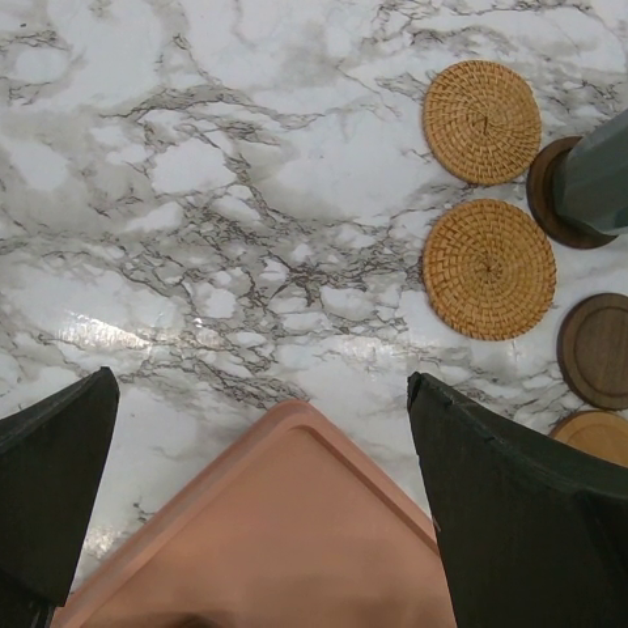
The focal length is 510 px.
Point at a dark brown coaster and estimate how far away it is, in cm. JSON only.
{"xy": [612, 347], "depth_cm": 39.0}
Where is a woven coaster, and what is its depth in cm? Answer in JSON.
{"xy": [482, 123], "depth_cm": 39.1}
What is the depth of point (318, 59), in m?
0.384
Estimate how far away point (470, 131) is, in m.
0.390
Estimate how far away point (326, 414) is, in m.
0.362
